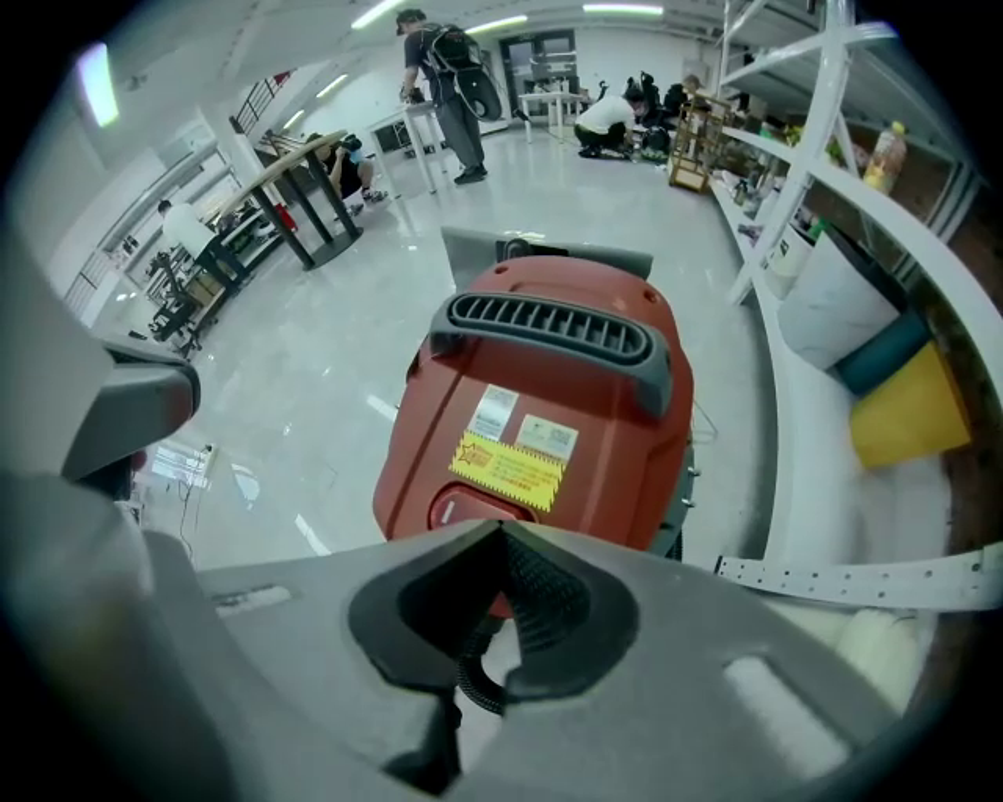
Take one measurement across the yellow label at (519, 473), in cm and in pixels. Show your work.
Real span ≈ 6.0 cm
Opposite edges: (456, 450), (558, 488)
Span in pixels = √((558 - 456)² + (488 - 450)²) = 109 px
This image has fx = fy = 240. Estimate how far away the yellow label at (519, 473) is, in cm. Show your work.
Distance from the camera = focal length × real span / span in pixels = 240 × 6.0 / 109 = 13.2 cm
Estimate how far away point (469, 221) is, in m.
1.139
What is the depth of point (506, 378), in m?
0.141
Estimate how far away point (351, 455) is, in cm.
60.2
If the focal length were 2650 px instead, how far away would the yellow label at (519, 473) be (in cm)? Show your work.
Distance from the camera = focal length × real span / span in pixels = 2650 × 6.0 / 109 = 145.9 cm
